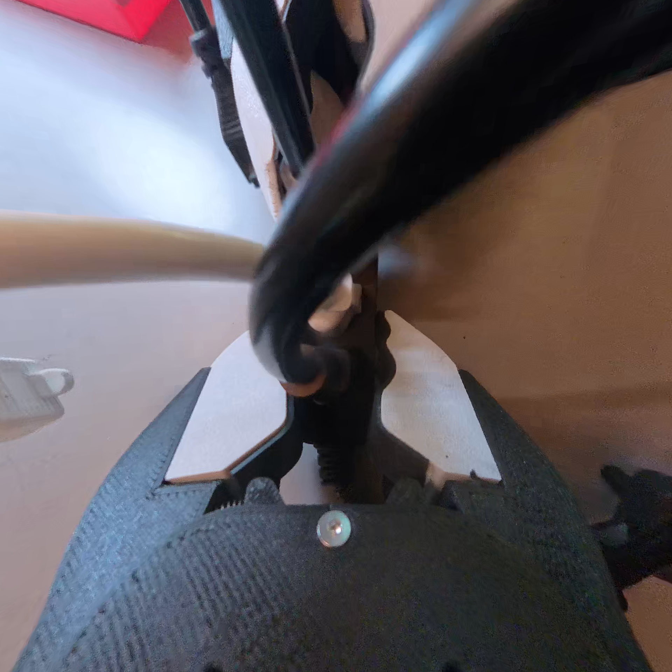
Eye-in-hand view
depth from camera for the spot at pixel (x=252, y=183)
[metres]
About 0.177 metres
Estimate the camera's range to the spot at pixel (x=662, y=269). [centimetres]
About 14.9 centimetres
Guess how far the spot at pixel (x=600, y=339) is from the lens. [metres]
About 0.146 metres
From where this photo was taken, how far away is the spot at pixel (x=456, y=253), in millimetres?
About 165 millimetres
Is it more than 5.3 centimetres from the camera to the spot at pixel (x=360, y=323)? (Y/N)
Y
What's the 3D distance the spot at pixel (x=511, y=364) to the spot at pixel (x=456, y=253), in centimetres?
About 6.9 centimetres
